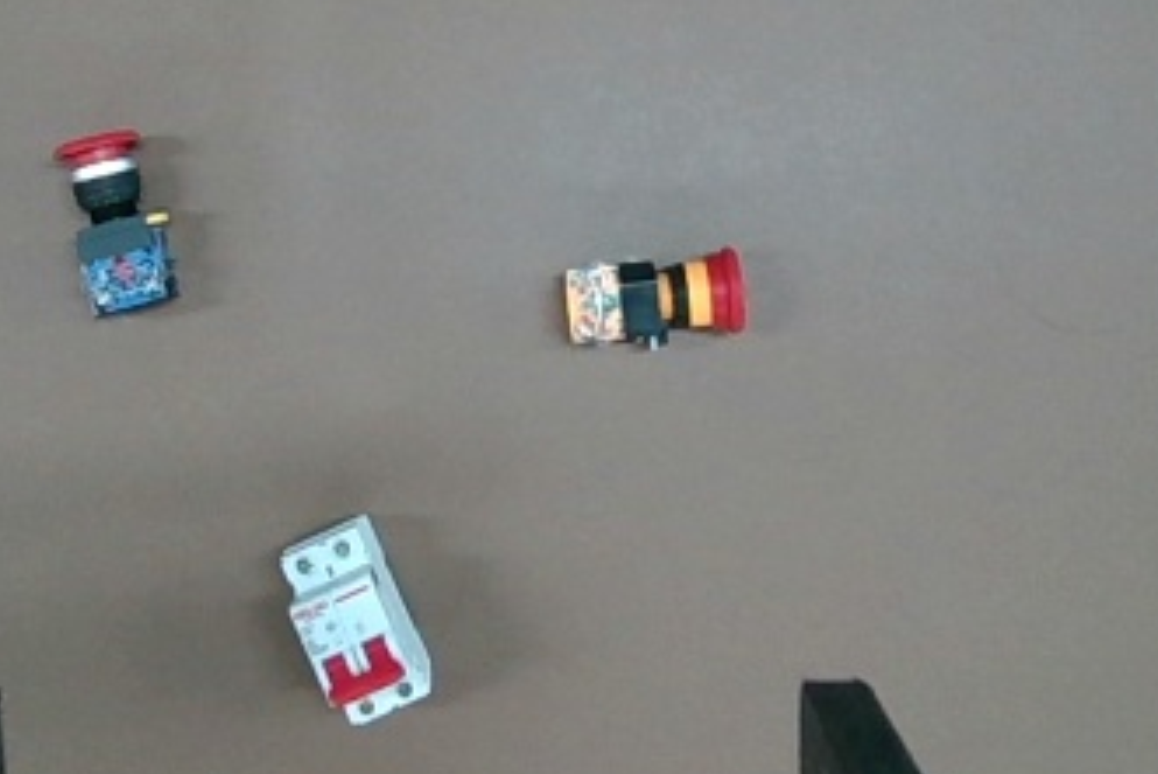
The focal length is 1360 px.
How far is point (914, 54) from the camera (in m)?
0.618
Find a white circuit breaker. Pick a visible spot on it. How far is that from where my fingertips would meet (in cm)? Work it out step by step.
Where the fingertips would meet: at (400, 709), depth ≈ 16.4 cm
White circuit breaker: at (355, 628), depth ≈ 54.4 cm
Ahead = object depth - fingertip depth = 54.4 - 16.4 = 38.0 cm
Right of the fingertips ≈ -4.3 cm
Down from the fingertips ≈ 10.6 cm
Distance = √(ahead² + right² + down²) = √(38.0² + (-4.3)² + 10.6²) = 39.7 cm
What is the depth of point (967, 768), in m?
0.603
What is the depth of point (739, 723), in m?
0.604
